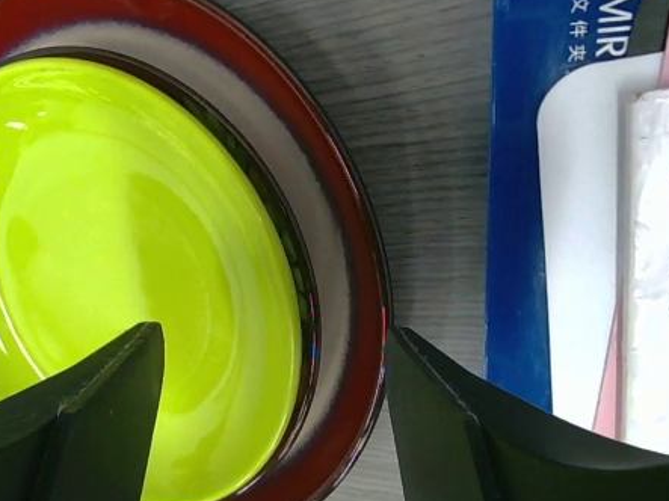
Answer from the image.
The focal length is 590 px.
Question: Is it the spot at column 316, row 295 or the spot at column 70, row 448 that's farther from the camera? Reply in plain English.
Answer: Between the spot at column 316, row 295 and the spot at column 70, row 448, the object deeper in the scene is the spot at column 316, row 295.

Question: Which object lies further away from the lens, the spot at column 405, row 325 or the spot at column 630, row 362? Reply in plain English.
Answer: Measured from the camera, the farther of the spot at column 405, row 325 and the spot at column 630, row 362 is the spot at column 405, row 325.

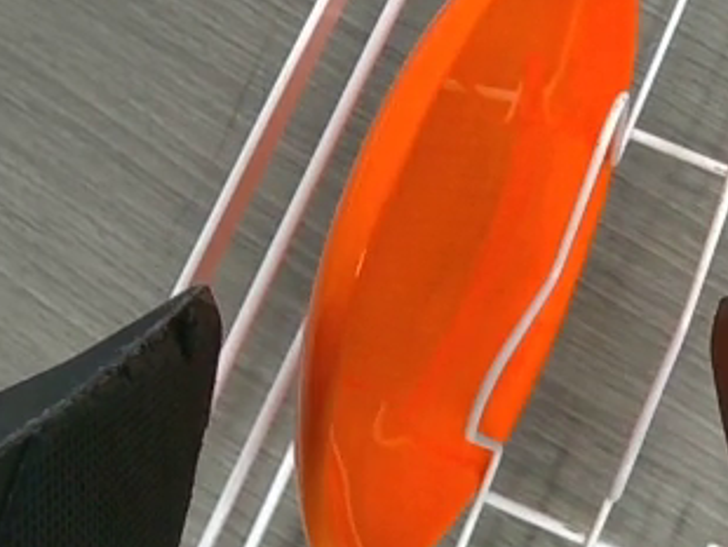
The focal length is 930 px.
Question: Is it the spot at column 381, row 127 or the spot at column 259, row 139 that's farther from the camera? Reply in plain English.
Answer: Between the spot at column 381, row 127 and the spot at column 259, row 139, the object deeper in the scene is the spot at column 259, row 139.

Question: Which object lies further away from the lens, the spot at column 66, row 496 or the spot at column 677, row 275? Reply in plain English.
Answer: Measured from the camera, the farther of the spot at column 66, row 496 and the spot at column 677, row 275 is the spot at column 677, row 275.

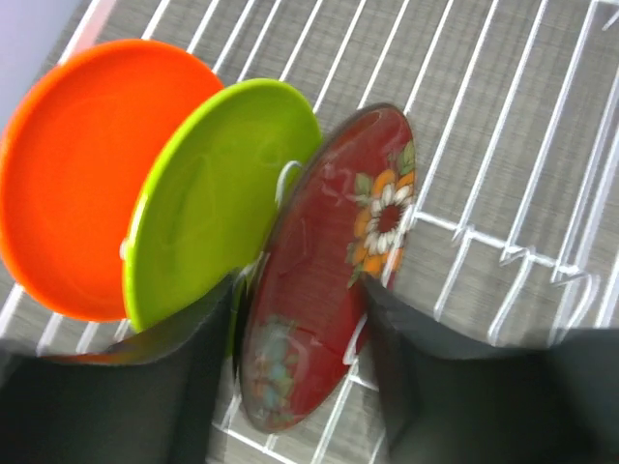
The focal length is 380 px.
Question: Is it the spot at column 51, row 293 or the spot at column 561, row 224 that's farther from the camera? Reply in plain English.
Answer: Between the spot at column 51, row 293 and the spot at column 561, row 224, the object deeper in the scene is the spot at column 561, row 224.

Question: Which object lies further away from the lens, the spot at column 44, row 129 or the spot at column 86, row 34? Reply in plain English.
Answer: Measured from the camera, the farther of the spot at column 44, row 129 and the spot at column 86, row 34 is the spot at column 86, row 34.

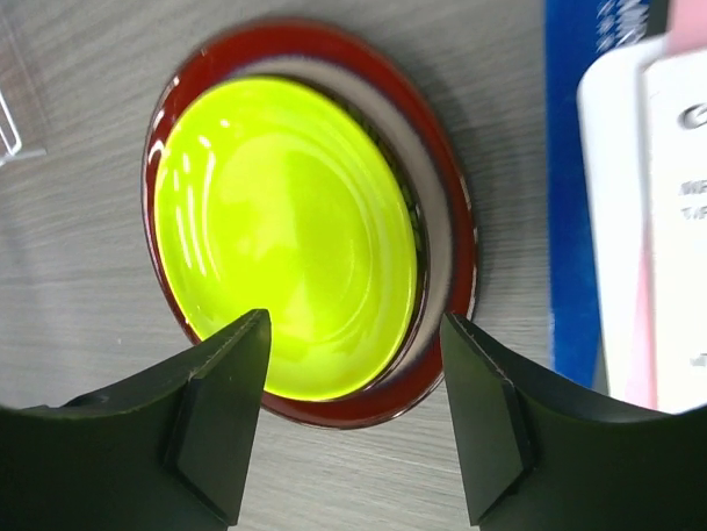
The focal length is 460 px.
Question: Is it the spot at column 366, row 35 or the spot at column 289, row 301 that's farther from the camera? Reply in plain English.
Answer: Between the spot at column 366, row 35 and the spot at column 289, row 301, the object deeper in the scene is the spot at column 289, row 301.

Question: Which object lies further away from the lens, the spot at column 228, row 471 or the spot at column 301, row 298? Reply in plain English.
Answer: Measured from the camera, the farther of the spot at column 228, row 471 and the spot at column 301, row 298 is the spot at column 301, row 298.

